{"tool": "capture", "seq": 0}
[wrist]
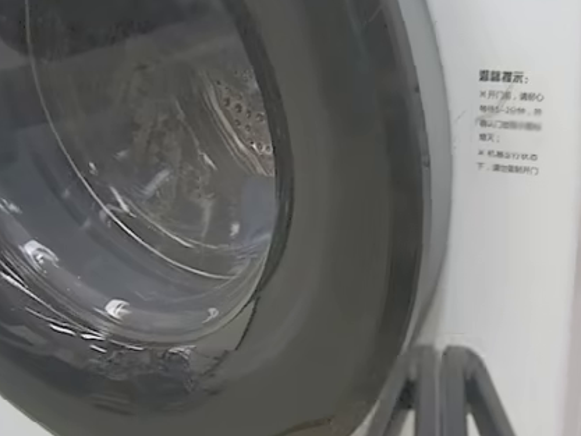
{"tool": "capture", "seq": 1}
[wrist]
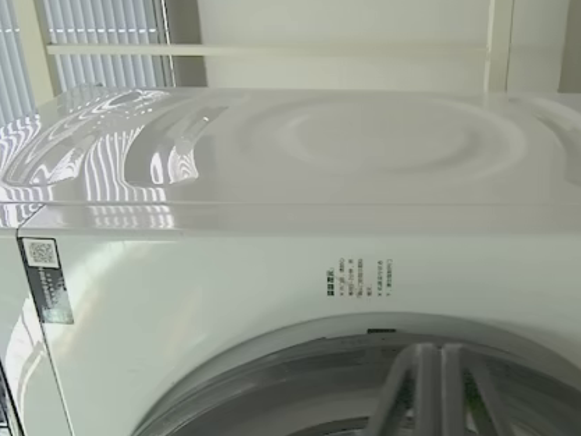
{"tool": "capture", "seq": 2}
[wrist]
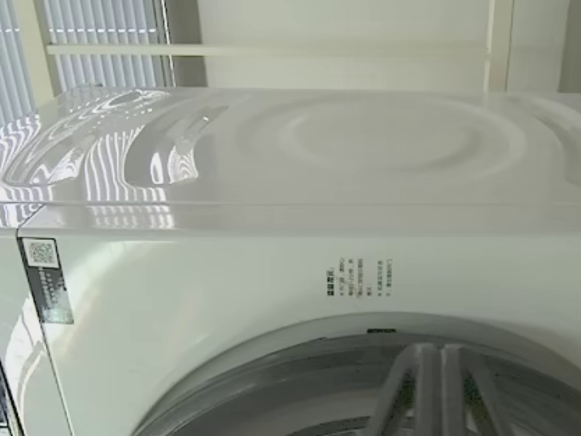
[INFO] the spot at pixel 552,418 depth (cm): 43
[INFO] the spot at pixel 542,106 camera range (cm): 66
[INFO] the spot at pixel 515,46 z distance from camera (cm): 113
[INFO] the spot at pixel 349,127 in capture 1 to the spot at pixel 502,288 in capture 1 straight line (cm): 24
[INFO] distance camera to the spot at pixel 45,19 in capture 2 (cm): 119
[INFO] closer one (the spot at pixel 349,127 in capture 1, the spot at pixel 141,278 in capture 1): spot at pixel 141,278 in capture 1
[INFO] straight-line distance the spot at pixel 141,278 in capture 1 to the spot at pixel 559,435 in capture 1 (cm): 30
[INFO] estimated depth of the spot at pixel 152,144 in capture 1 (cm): 60
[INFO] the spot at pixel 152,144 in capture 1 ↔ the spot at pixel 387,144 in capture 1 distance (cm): 20
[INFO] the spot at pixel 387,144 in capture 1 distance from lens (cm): 58
